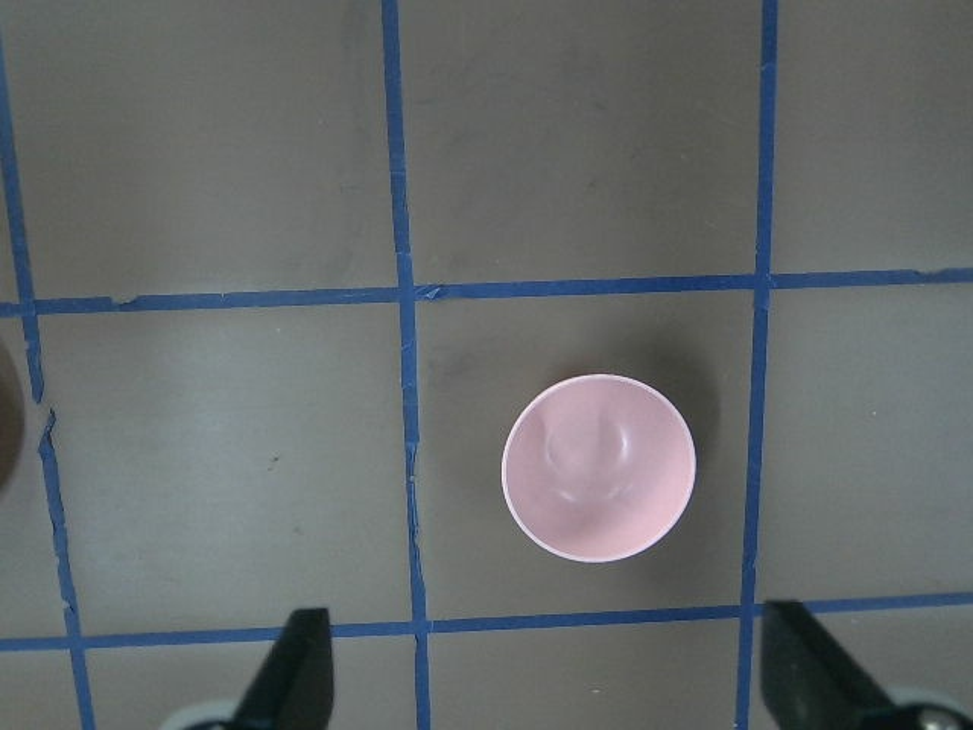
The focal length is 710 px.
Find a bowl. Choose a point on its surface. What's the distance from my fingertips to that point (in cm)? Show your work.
Where the fingertips would meet: at (542, 621), depth ≈ 16.0 cm
Bowl: at (599, 452), depth ≈ 48.2 cm
Forward = object depth − fingertip depth = 48.2 − 16.0 = 32.2 cm
Right of the fingertips ≈ 6.4 cm
Down from the fingertips ≈ 0.0 cm
Total distance = √(forward² + right² + down²) = √(32.2² + 6.4² + 0.0²) = 32.8 cm
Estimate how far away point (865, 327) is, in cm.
47.6
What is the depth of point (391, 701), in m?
0.515
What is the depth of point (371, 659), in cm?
50.8
